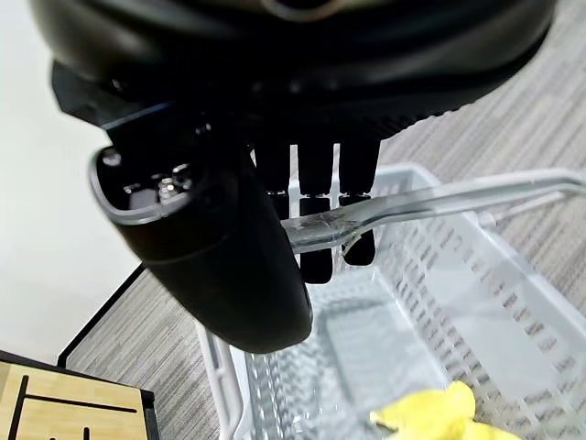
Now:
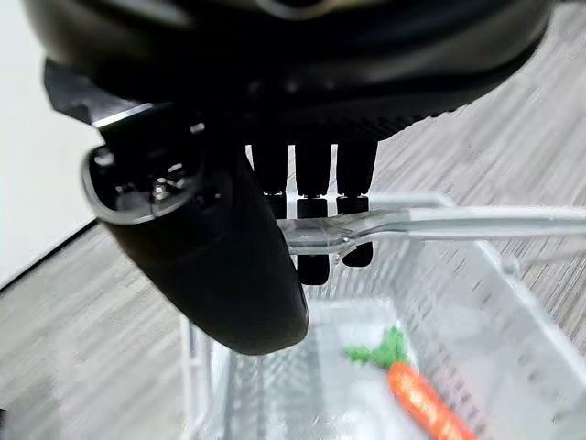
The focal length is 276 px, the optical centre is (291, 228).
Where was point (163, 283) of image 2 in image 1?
on the gripper
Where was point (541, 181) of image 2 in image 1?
out of view
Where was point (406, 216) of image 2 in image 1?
moved
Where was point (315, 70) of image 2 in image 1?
on the gripper
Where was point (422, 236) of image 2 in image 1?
moved
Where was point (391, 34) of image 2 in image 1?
on the gripper
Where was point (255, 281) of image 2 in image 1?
on the gripper
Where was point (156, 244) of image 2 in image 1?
on the gripper
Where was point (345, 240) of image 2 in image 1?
moved
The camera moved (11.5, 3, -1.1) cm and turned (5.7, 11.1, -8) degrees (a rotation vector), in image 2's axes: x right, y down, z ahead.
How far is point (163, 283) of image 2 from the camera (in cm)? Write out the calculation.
In image 1: it moves with the camera, so can't triangulate
Estimated depth ≈ 6.0 cm
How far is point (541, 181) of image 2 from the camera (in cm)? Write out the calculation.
In image 1: out of view, so can't triangulate
Estimated depth ≈ 81.0 cm
